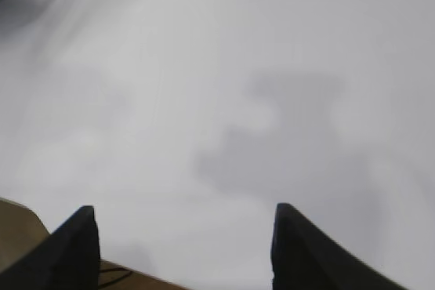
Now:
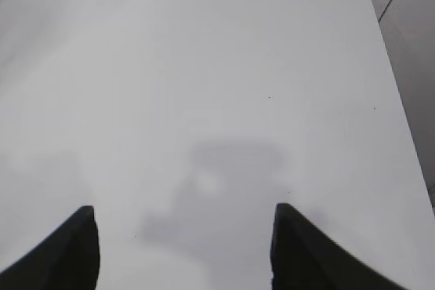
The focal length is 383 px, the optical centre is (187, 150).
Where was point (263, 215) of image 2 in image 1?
[312, 198]
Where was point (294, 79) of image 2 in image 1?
[372, 59]
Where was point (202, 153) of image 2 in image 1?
[262, 128]
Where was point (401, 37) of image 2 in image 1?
out of view
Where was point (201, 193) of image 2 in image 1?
[254, 168]
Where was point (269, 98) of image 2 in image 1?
[340, 78]
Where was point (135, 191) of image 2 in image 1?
[193, 157]
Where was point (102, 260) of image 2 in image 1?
[157, 216]
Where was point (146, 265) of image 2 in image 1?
[195, 227]
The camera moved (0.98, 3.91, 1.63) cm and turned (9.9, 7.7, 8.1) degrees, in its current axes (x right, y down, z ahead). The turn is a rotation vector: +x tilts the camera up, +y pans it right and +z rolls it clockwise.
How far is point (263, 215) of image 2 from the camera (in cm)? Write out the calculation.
In image 1: (312, 198)
Lens distortion: small
Without the rotation = (312, 198) rotated by (-9.9, -7.7, -8.1) degrees = (270, 250)
Shift in y = 250 - 215 = 35 px
Pixels from centre = 250 - 150 = 100 px
Depth = (focal length * move down - pixels from centre * move ahead) / shift = (383 * 3.91 - 100 * 1.63) / 35 = (1497.53 - 163) / 35 = 1334.53 / 35 = 38.1 cm
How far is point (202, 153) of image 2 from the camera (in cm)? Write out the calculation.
In image 1: (262, 128)
Lens distortion: small
Without the rotation = (262, 128) rotated by (-9.9, -7.7, -8.1) degrees = (211, 187)
Shift in y = 187 - 153 = 34 px
Pixels from centre = 187 - 150 = 37 px
Depth = (focal length * move down - pixels from centre * move ahead) / shift = (383 * 3.91 - 37 * 1.63) / 34 = (1497.53 - 60.31) / 34 = 1437.22 / 34 = 42.3 cm
